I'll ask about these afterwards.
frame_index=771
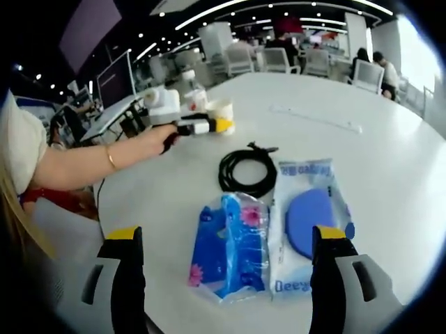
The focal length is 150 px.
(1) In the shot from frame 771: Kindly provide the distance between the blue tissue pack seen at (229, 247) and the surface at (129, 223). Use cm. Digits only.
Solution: 22.2
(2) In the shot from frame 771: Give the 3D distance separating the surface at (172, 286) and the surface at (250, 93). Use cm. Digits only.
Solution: 67.2
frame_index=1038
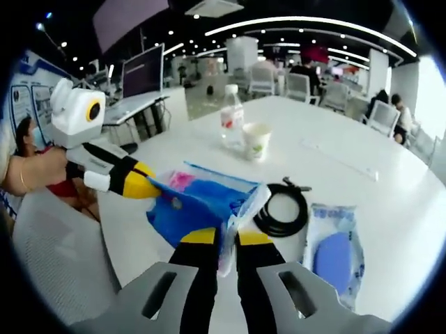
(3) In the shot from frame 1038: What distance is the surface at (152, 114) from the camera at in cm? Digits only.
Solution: 72.7
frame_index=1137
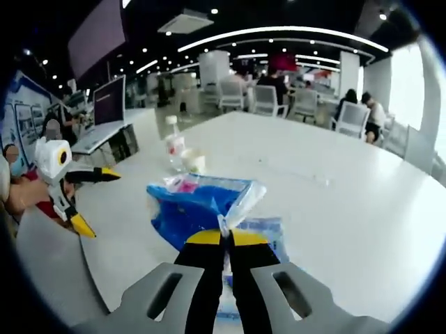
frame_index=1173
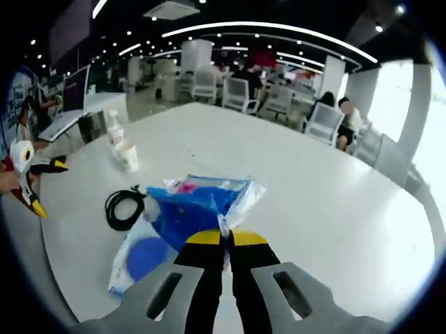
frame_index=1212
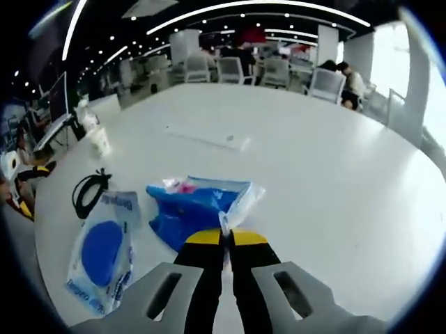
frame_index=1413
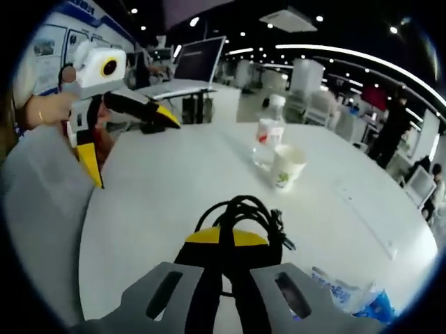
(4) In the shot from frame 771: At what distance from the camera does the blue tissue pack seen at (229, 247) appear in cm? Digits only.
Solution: 14.4
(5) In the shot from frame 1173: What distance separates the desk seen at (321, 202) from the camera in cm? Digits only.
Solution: 36.3
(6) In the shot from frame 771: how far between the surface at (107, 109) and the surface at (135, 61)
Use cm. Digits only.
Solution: 496.3
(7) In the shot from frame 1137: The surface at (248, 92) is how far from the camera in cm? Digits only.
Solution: 273.5
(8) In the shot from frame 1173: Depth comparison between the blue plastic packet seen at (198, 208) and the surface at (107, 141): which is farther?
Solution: surface at (107, 141)
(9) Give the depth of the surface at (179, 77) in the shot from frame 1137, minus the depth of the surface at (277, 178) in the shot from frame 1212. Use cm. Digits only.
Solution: 424.2
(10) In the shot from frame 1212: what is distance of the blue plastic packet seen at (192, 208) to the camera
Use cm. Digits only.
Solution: 13.4
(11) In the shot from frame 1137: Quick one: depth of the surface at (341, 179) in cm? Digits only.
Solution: 37.3
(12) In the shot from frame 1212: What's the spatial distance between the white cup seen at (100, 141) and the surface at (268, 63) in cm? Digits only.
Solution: 278.5
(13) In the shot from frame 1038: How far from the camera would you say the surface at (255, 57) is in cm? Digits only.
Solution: 408.4
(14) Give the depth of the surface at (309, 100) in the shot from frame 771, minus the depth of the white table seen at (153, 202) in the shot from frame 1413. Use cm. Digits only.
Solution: 20.6
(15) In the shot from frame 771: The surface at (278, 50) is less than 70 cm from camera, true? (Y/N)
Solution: N
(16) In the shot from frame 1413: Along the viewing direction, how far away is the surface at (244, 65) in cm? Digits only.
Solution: 441.0
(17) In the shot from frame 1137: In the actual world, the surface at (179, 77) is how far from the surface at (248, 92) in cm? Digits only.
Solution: 319.4
